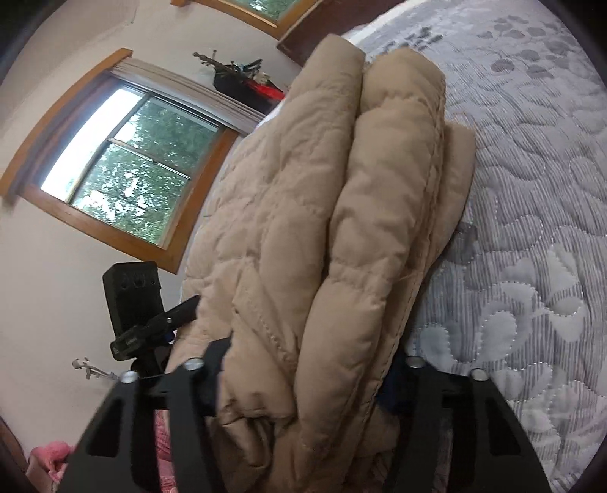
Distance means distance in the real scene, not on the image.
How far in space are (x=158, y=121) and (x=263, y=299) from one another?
7.725 feet

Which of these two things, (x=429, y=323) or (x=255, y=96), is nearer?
(x=429, y=323)

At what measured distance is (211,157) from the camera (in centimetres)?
174.4

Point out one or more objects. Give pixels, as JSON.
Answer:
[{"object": "bedspread", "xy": [531, 228]}, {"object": "wood-framed window", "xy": [125, 163]}]

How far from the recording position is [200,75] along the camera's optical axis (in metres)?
1.623

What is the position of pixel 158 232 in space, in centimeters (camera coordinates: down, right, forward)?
(-19.3, -107.0, 145.2)

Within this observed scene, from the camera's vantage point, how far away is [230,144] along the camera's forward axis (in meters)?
1.867

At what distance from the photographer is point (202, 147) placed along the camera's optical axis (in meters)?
1.795

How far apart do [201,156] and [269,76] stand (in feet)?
3.927

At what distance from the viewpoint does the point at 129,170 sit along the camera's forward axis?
135.4 cm

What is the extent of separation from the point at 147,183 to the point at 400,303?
1.957 meters

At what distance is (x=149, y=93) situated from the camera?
4.690 ft

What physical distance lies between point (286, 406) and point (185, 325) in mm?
141

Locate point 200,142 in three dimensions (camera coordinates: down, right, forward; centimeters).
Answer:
(-107.5, -95.6, 179.1)

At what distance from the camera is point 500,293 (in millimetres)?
72

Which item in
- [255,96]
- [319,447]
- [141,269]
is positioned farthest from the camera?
[255,96]

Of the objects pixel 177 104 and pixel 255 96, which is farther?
pixel 255 96

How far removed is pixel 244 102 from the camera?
1.874 metres
